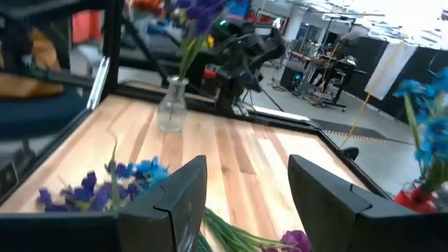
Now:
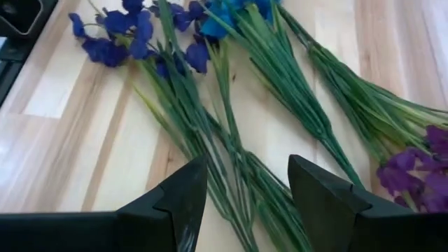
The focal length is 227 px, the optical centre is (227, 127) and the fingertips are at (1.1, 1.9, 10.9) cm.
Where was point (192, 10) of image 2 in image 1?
[129, 188]
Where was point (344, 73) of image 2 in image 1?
[218, 221]
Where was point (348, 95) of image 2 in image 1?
[222, 233]
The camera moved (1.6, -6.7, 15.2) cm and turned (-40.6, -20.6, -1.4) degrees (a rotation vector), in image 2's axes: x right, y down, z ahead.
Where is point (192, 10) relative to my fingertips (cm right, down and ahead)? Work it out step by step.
In image 1: (129, 188)
Lens distortion: small
Without the rotation = (129, 188) rotated by (40.6, 20.6, 1.4) degrees = (216, 17)
Parallax in x = 216 − 192 = 24 px
Pixels from centre = 216 − 227 = -11 px
Depth = (focal length × move right − pixels from centre × move ahead) ÷ parallax = (227 × 1.6 − (-11) × 15.2) ÷ 24 = (363.2 − (-167.2)) ÷ 24 = 530.4 ÷ 24 = 22.1 cm
Right of the camera = (x − centre x) × depth ÷ focal length = (192 − 227) × 22.1 ÷ 227 = -3.4 cm
Down from the camera = (y − centre y) × depth ÷ focal length = (10 − 127) × 22.1 ÷ 227 = -11.4 cm
Offset = (right, down, depth) − fingertips = (-3.4, -11.4, 22.1) − (1.1, 1.9, 10.9) = (-4.5, -13.3, 11.2) cm
Would closing now pinch that exact spot? no
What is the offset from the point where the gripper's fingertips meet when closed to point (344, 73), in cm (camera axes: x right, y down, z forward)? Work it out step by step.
In image 1: (218, 221)
Lens distortion: small
Without the rotation = (218, 221) rotated by (40.6, 20.6, 1.4) degrees = (305, 52)
Parallax in x = 305 − 344 = -39 px
Pixels from centre = 305 − 227 = 78 px
Depth = (focal length × move right − pixels from centre × move ahead) ÷ parallax = (227 × 1.6 − 78 × 15.2) ÷ (-39) = (363.2 − 1185.6) ÷ (-39) = -822.4 ÷ (-39) = 21.1 cm
Right of the camera = (x − centre x) × depth ÷ focal length = (344 − 227) × 21.1 ÷ 227 = 10.9 cm
Down from the camera = (y − centre y) × depth ÷ focal length = (73 − 127) × 21.1 ÷ 227 = -5.0 cm
Offset = (right, down, depth) − fingertips = (10.9, -5.0, 21.1) − (1.1, 1.9, 10.9) = (9.8, -6.9, 10.2) cm
Would closing now pinch that exact spot? no
